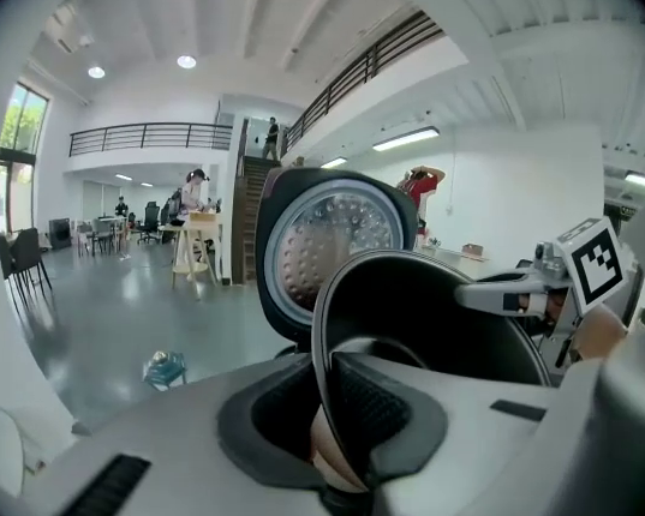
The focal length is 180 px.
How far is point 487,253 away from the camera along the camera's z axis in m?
1.83

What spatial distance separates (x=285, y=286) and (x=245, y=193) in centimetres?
210.7

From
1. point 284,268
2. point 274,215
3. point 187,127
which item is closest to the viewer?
point 274,215

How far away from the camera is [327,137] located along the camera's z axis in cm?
294.7

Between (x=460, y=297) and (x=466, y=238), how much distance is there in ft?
8.74

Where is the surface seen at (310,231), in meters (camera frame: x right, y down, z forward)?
(-0.016, -0.036, 0.241)

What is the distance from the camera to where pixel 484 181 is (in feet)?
5.91

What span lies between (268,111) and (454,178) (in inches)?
251.71

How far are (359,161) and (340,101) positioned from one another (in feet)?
5.27

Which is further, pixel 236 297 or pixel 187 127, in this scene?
pixel 187 127

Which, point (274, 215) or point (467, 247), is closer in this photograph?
point (274, 215)

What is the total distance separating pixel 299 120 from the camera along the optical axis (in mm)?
4409

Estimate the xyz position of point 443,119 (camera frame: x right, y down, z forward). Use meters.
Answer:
(1.737, -2.023, 1.966)

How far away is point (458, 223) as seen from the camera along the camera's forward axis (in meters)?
2.18

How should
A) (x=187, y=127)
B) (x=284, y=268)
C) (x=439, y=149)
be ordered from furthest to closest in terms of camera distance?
1. (x=187, y=127)
2. (x=439, y=149)
3. (x=284, y=268)

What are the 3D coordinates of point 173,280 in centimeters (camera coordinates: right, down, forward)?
(-176.4, 24.9, 178.6)

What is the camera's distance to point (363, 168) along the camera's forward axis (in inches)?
155.38

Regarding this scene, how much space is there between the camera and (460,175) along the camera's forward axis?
6.867 ft

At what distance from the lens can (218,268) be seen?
6.854 feet

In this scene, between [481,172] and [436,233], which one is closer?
[481,172]

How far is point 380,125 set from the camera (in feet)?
8.14

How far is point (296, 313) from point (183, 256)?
2369 mm

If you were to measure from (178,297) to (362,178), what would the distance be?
86.87 inches
